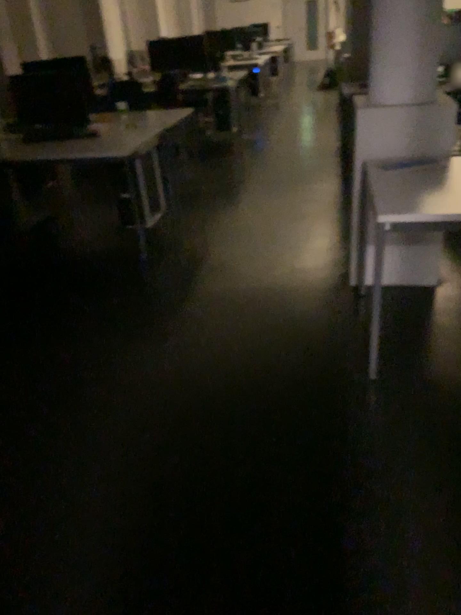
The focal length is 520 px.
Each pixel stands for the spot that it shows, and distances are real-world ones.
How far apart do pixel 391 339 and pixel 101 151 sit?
2230 mm

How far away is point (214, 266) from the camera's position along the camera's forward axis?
3383 millimetres

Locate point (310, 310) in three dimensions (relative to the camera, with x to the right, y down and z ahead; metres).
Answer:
(0.43, 0.05, 2.78)

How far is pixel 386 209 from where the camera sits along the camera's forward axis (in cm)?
191

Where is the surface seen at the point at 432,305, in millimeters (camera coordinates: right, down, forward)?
(1038, 22, 2654)

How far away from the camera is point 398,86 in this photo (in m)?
2.52

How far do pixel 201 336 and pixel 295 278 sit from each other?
799 mm

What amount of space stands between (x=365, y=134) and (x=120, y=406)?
5.83 feet

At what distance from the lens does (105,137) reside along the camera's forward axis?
382 cm

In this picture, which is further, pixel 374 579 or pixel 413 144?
pixel 413 144

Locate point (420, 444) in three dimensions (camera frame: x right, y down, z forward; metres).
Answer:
(0.68, 0.51, 1.85)

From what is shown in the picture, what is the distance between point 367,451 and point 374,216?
87cm

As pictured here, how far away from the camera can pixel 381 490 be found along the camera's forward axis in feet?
5.54

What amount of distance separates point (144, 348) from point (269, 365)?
64 centimetres

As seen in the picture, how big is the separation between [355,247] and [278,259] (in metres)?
0.49

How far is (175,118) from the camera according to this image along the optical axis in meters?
4.42

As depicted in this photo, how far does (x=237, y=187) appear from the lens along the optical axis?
4.86 metres

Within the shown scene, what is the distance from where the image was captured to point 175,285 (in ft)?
10.4

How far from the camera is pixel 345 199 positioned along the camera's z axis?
4.26 m
